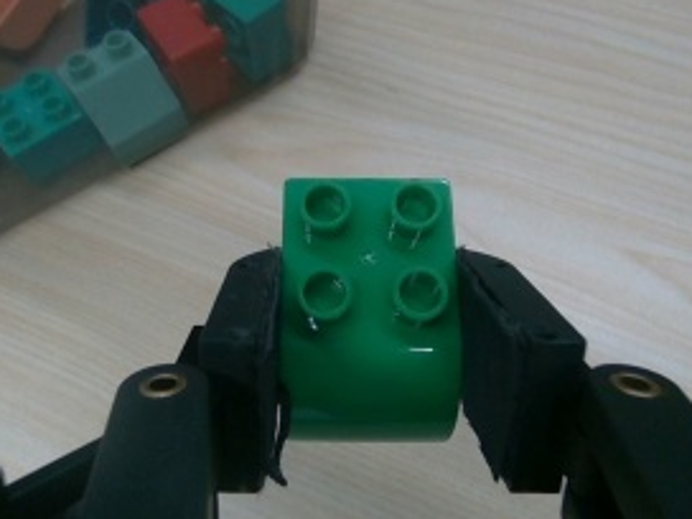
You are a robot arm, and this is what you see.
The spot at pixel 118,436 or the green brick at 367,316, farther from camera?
The more distant is the green brick at 367,316.
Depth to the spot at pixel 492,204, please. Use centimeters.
That's 21.5 cm.
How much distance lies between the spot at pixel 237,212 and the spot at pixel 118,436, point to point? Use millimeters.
About 158 mm.
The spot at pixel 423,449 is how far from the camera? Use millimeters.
Depth: 175 mm.
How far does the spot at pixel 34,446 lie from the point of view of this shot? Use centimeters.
The depth is 17.3 cm.
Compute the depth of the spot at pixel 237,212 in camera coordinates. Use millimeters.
That's 212 mm.
